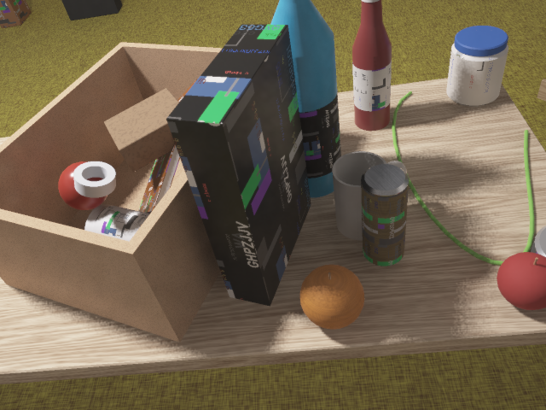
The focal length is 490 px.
Given the box @ [246, 158] and the jar @ [477, 65], the farther one from the lens is the jar.
From the lens, the spot at [344, 289] is about 54.0 cm away.
The segment joining the spot at [344, 289] and the box @ [246, 158] has a length of 18.3 cm.
In this image, the depth of the spot at [171, 395] is roughly 123.3 cm.
